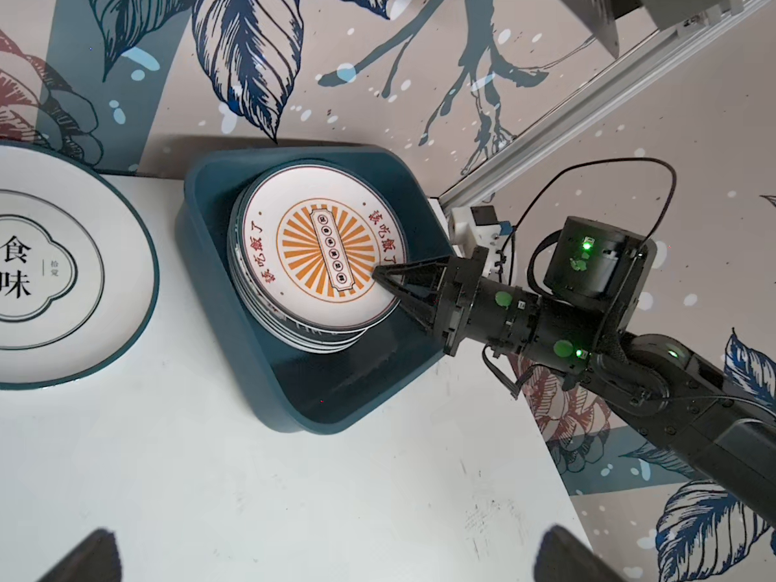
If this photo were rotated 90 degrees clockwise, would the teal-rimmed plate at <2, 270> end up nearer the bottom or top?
top
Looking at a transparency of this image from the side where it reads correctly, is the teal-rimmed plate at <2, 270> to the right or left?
left
